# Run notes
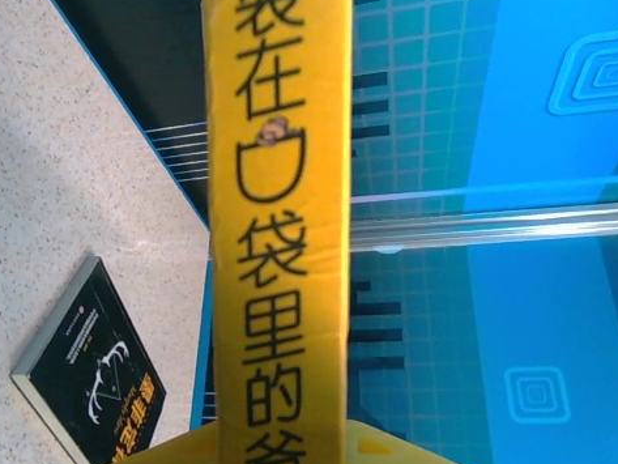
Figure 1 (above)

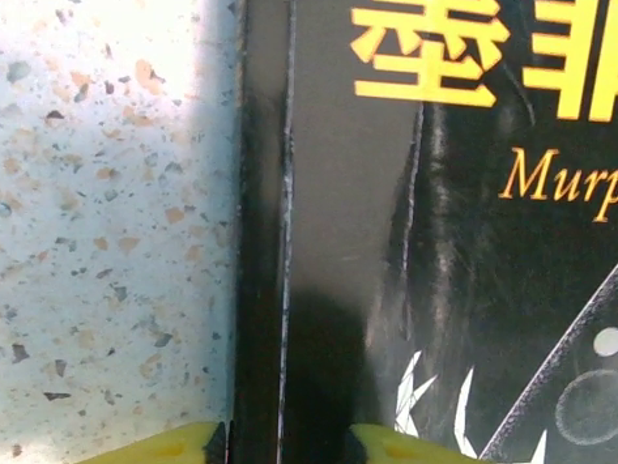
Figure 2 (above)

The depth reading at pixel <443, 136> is 8.7 centimetres.
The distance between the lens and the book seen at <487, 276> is 9.2 centimetres.
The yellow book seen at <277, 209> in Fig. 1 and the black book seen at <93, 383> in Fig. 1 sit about 46.2 centimetres from each other.
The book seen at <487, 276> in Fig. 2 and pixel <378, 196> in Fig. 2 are 2.5 centimetres apart.
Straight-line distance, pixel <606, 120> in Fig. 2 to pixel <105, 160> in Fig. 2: 8.7 centimetres.
